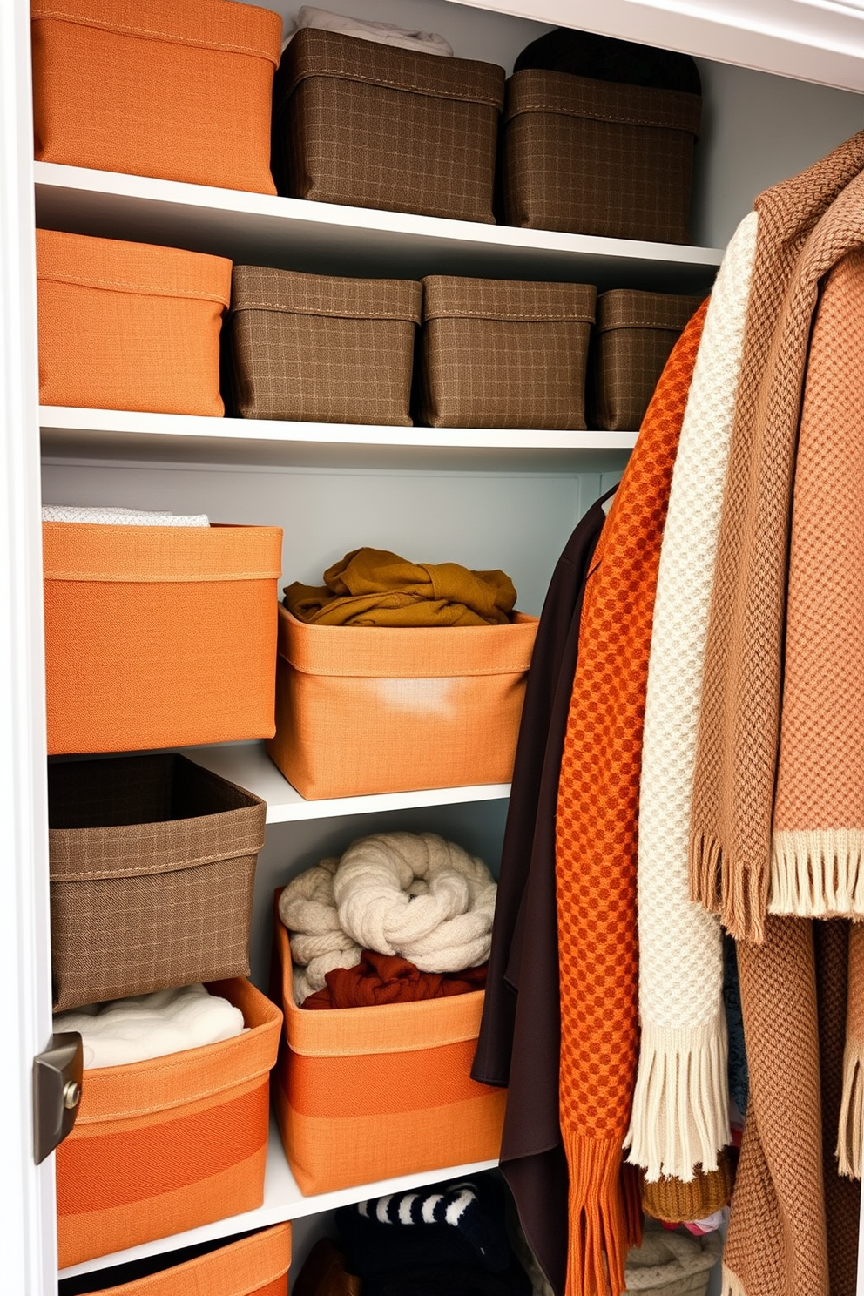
Prompt: Depth estimate for the hanging garment at x=664, y=782, please.
[1] 10.6 meters
[2] 1.5 meters
[3] 5.5 meters
[4] 2.8 meters
Response: 2

Prompt: Along the viewing direction, how far away is the orange bin with white lining at x=380, y=1088?
[1] 1.0 meters
[2] 1.7 meters
[3] 0.4 meters
[4] 0.6 meters
Response: 2

Prompt: Distance of the hanging garment at x=664, y=782 relative to the tan woven storage bin at x=396, y=705?
[1] 0.2 meters
[2] 0.4 meters
Response: 2

Prompt: Depth reading at the tan woven storage bin at x=396, y=705?
[1] 1.2 meters
[2] 1.7 meters
Response: 2

Prompt: Report the depth value at the folded white towel at x=151, y=1025.
[1] 2.7 meters
[2] 1.6 meters
[3] 7.2 meters
[4] 4.4 meters
Response: 2

